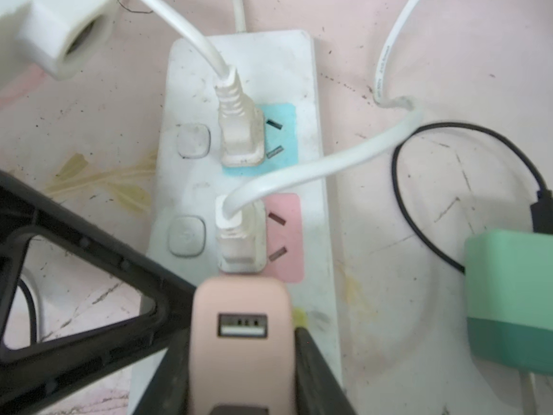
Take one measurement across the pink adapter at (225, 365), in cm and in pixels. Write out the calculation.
Real size: about 2.7 cm
Edges: (188, 365), (295, 365)
Size in the image = 295 - 188 = 107 px
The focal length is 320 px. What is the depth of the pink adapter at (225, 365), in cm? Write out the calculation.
Distance from the camera = focal length * real size / size in the image = 320 * 2.7 / 107 = 8.1 cm
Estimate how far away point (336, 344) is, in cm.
12.4
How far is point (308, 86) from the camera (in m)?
0.163
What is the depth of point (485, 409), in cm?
12.7
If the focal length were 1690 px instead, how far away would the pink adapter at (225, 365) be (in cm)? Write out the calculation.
Distance from the camera = focal length * real size / size in the image = 1690 * 2.7 / 107 = 42.6 cm
